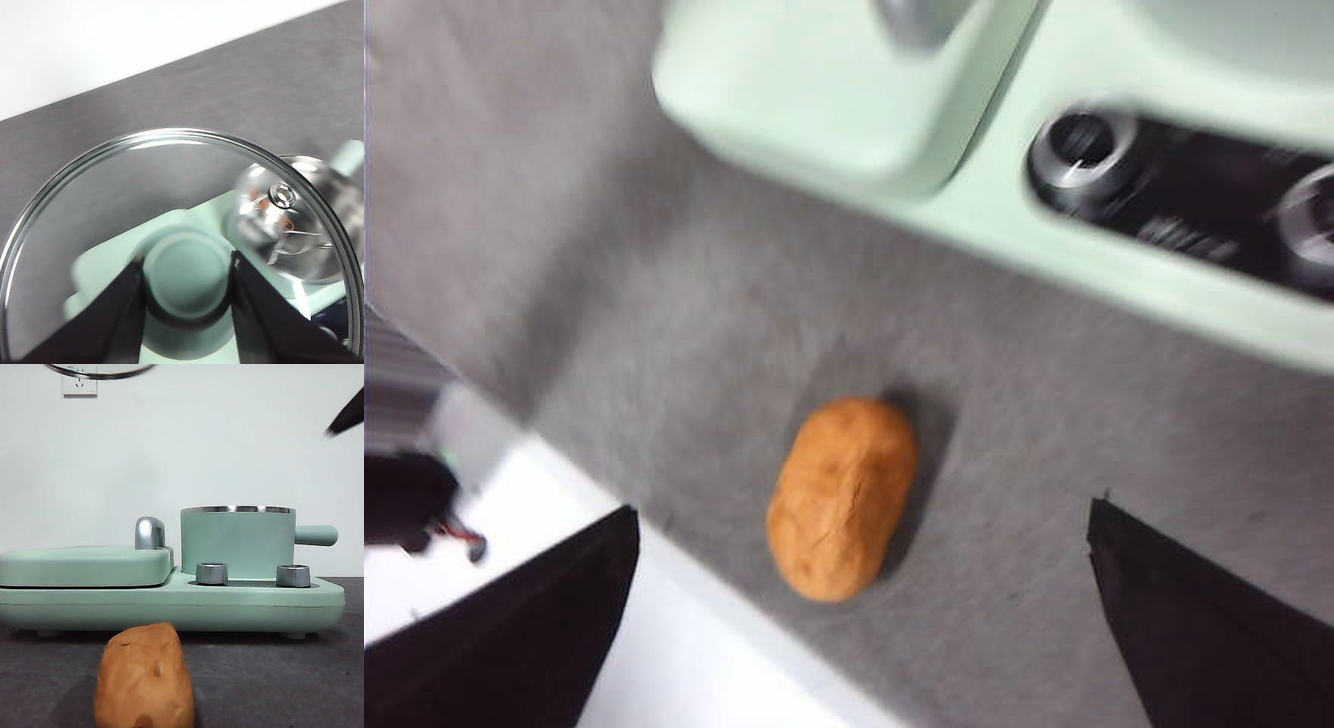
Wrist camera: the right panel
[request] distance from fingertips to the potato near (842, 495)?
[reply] Distance is 16.6 cm.
